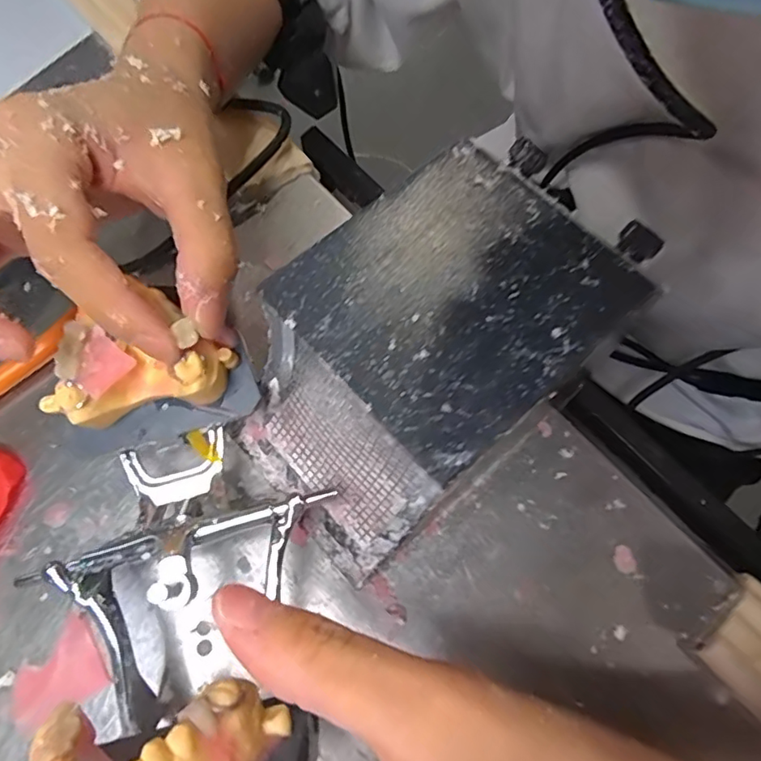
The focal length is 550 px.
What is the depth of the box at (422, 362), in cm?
20.1
